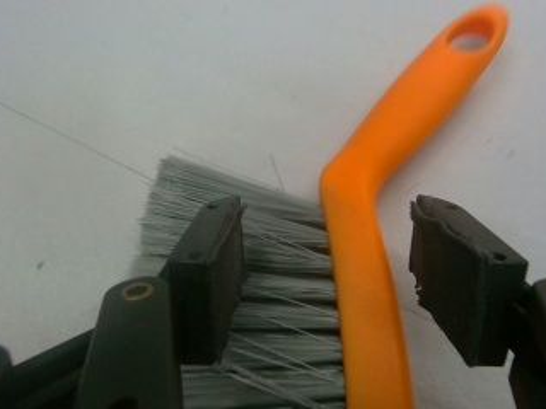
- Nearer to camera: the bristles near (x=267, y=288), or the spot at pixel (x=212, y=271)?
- the spot at pixel (x=212, y=271)
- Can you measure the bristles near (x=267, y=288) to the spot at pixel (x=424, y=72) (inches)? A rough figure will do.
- 4 in
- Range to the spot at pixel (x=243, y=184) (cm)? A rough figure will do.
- 14 cm
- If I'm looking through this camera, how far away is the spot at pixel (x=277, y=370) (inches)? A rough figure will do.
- 4 in
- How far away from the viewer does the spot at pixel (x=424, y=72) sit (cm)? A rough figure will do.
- 13 cm
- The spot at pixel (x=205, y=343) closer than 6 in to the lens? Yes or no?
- yes
